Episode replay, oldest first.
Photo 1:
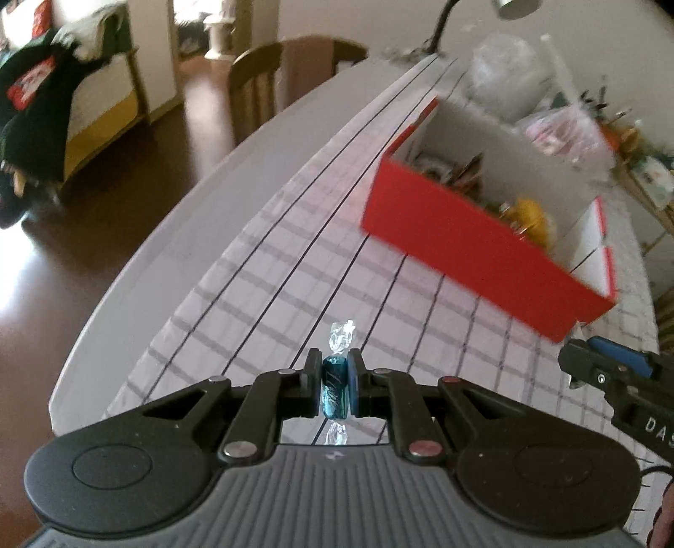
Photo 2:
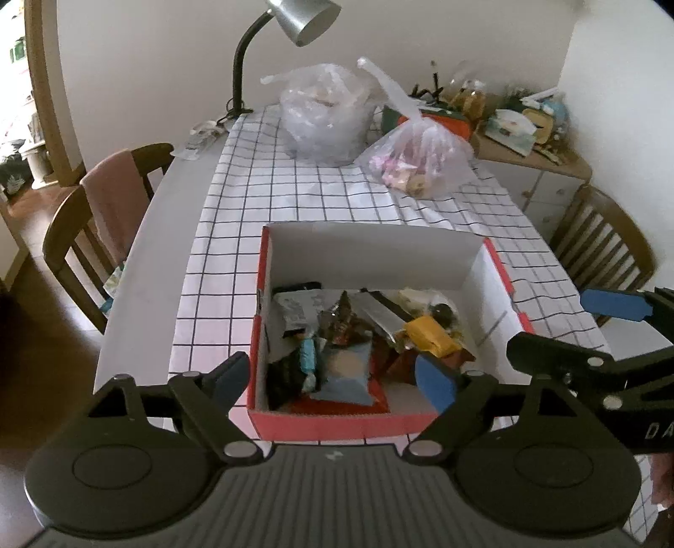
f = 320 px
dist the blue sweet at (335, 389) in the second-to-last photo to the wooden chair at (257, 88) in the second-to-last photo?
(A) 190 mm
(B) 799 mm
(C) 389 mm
(B)
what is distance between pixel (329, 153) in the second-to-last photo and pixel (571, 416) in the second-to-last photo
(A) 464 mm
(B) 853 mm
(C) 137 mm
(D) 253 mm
(A)
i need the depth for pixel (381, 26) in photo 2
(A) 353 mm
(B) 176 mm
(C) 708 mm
(C)
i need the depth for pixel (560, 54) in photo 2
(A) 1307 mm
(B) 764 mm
(B)
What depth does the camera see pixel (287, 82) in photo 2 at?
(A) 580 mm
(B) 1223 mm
(A)
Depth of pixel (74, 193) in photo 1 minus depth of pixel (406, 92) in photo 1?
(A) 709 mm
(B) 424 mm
(A)
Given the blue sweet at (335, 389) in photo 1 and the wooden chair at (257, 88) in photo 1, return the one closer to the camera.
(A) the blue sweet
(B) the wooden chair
(A)
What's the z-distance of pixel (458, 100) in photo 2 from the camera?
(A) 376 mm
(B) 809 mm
(B)
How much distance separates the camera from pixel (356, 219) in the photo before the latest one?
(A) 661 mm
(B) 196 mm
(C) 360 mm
(C)
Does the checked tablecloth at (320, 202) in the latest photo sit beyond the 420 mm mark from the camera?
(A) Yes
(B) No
(A)
